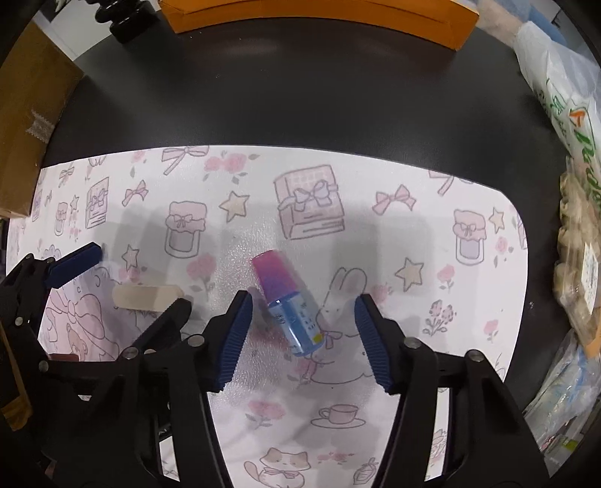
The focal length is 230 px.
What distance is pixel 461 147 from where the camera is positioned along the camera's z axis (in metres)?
0.134

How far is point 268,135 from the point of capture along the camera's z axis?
14.1 centimetres

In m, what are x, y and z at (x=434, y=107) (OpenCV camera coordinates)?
(0.105, -0.102, 0.139)

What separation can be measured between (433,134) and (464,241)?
0.259 ft

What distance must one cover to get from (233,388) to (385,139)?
0.191 meters

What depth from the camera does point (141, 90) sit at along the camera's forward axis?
15.8 cm

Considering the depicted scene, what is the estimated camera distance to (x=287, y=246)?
0.131 metres

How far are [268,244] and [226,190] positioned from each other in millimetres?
44

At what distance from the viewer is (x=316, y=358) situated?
0.122 m

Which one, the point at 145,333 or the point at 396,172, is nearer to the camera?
the point at 145,333

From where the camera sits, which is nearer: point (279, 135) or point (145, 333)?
point (145, 333)

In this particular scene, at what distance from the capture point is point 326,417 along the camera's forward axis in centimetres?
11.6

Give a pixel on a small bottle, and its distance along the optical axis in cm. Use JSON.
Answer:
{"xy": [287, 300], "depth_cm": 11.2}

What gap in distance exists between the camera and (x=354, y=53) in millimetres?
149

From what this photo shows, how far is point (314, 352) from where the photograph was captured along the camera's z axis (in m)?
0.122

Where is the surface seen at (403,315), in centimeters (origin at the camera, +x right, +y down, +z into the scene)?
(6.0, 4.6, 12.2)

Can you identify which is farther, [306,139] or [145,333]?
[306,139]

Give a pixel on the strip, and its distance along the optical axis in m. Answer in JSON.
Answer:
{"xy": [147, 296], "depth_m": 0.123}

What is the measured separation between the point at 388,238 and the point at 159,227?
0.147 metres
